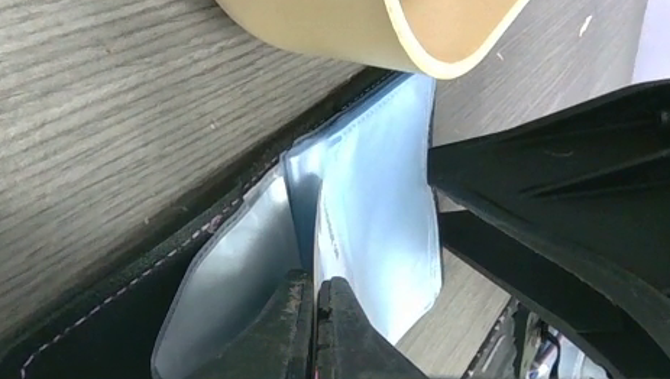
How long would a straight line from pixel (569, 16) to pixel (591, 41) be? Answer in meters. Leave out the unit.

0.082

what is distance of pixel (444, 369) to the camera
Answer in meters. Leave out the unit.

0.314

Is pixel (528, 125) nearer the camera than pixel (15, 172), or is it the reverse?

pixel (15, 172)

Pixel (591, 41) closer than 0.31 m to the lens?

No

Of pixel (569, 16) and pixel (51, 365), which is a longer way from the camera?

pixel (569, 16)

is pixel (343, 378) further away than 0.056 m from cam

Yes

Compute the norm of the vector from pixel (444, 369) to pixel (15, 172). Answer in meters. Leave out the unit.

0.262

